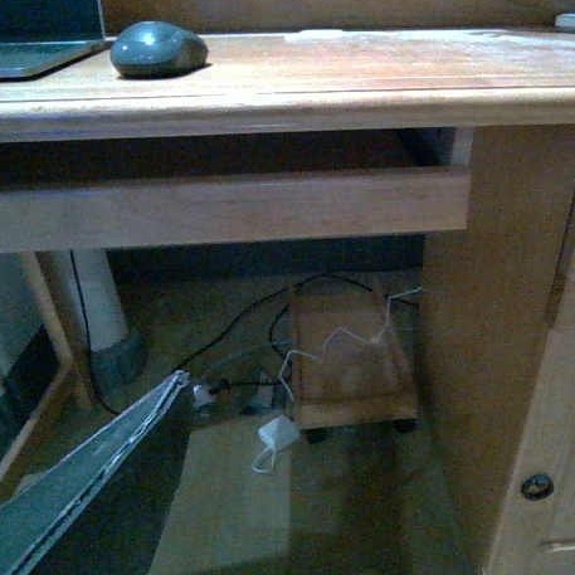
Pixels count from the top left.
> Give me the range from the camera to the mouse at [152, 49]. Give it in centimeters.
Approximately 37.8 cm
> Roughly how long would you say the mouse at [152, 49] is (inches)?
Approximately 3.1 in
